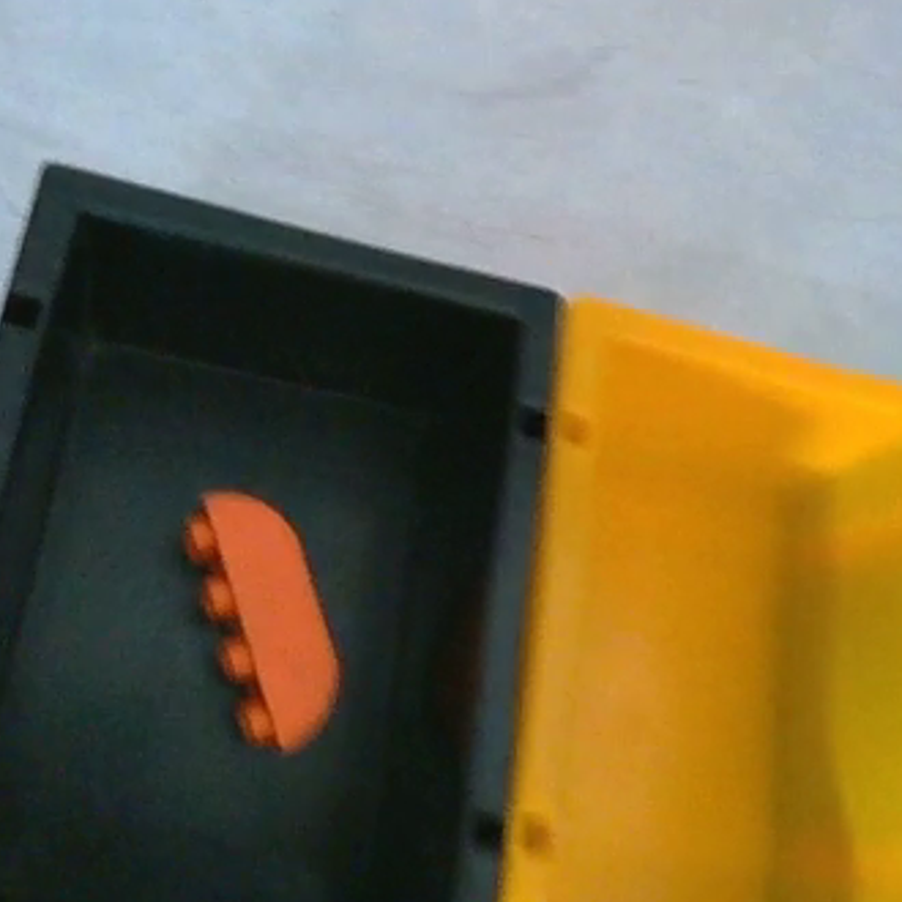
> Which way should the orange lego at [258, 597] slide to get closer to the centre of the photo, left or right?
right
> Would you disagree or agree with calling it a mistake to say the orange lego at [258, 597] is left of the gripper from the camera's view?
disagree
